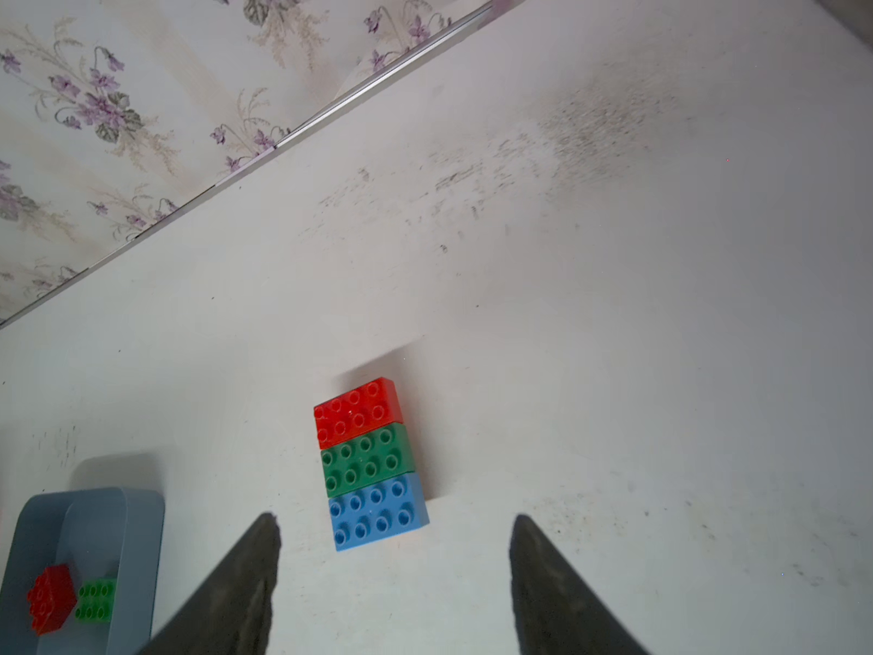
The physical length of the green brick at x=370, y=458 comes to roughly 6.6 centimeters.
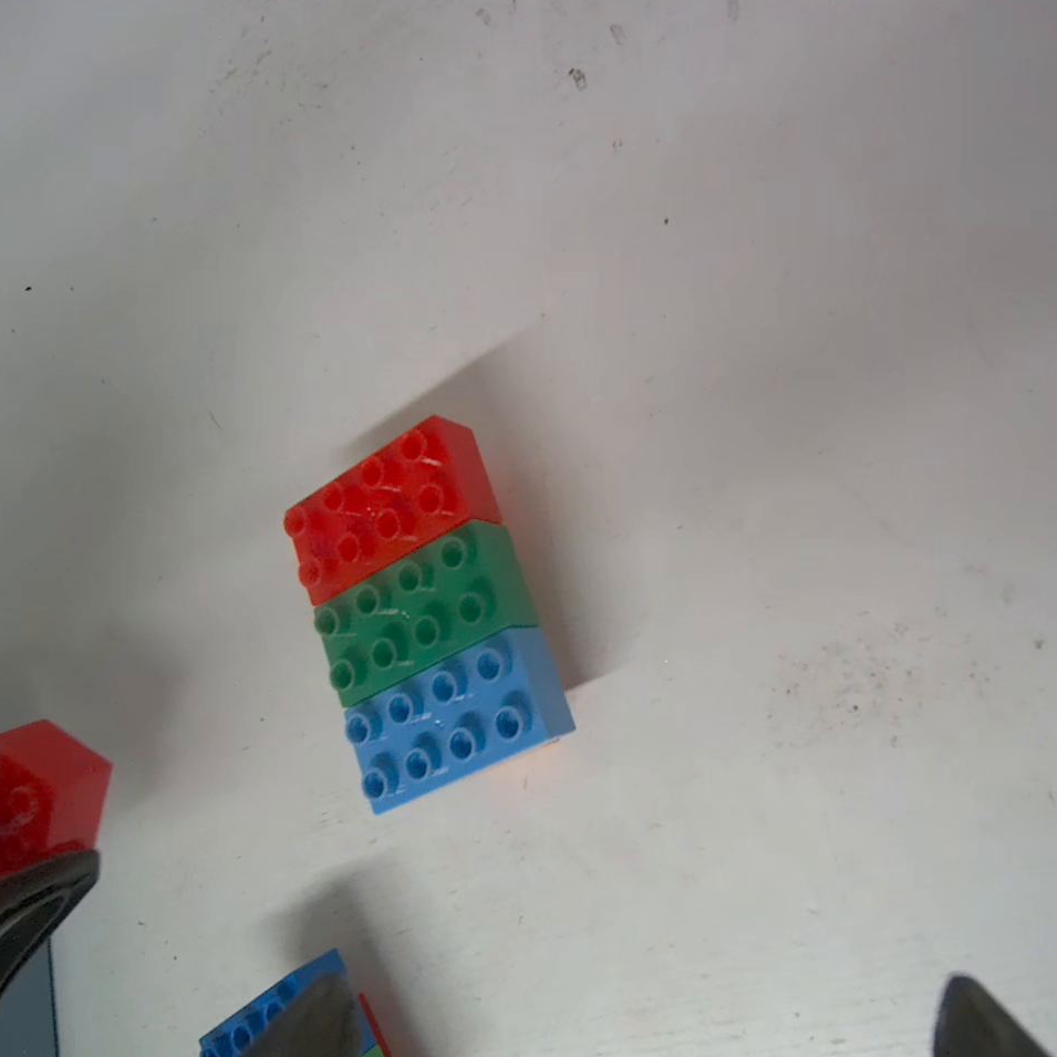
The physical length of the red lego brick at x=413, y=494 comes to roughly 6.7 centimeters.
